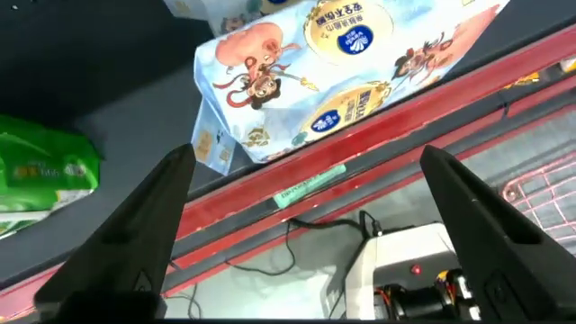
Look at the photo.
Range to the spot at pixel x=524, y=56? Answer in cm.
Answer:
27.7 cm, roughly.
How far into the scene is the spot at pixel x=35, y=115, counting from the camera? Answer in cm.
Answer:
It's 31.3 cm away.
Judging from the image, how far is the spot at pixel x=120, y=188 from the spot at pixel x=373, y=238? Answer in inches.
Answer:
About 32.5 in, straight-line.
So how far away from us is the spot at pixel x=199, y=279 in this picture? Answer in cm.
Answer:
It's 104.2 cm away.
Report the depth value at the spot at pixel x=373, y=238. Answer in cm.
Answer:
Roughly 95.4 cm.
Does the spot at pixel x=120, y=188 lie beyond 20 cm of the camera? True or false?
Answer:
true
